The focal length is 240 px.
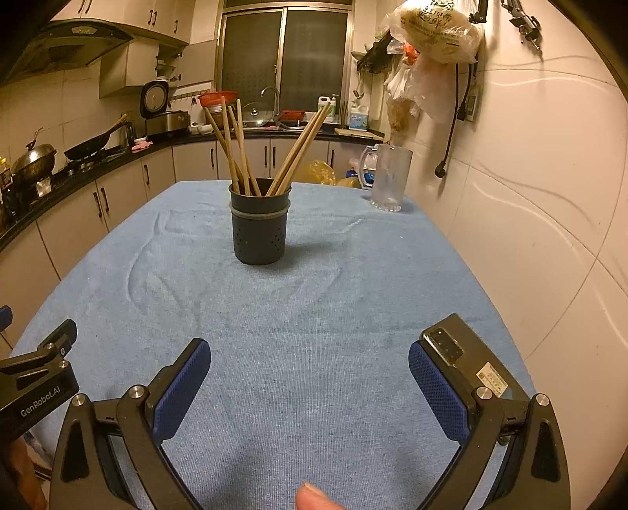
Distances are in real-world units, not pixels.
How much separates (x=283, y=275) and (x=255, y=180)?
13.7 centimetres

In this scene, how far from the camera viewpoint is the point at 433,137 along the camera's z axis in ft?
2.252

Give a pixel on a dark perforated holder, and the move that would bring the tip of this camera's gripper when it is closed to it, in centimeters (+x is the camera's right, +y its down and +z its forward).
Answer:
(259, 228), offset (-6.2, -8.9, 15.9)

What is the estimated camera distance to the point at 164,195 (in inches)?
20.78

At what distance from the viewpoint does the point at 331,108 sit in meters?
1.631

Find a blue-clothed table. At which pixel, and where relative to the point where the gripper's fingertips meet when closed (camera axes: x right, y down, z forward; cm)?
(314, 314), offset (0.5, 1.1, 13.1)

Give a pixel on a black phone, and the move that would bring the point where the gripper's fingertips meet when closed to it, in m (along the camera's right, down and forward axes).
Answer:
(467,365), offset (0.162, 0.061, 0.066)

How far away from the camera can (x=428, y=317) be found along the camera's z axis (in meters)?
0.266

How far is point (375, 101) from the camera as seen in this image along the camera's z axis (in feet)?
4.436

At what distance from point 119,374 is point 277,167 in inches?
58.68

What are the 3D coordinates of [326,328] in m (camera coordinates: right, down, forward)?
(0.018, 0.060, 0.245)

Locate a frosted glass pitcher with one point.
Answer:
(389,179)

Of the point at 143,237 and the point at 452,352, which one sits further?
the point at 143,237

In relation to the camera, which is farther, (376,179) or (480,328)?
(376,179)

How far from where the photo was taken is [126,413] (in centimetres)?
5.1

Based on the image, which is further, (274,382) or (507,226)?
(507,226)

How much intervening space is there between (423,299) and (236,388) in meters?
0.246

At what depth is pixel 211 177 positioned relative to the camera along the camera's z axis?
1.476 metres

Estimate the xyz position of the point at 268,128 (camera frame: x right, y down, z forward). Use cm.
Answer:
(-27.5, -95.8, 141.1)

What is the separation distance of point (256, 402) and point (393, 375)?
12.6cm

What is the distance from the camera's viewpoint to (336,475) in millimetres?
127
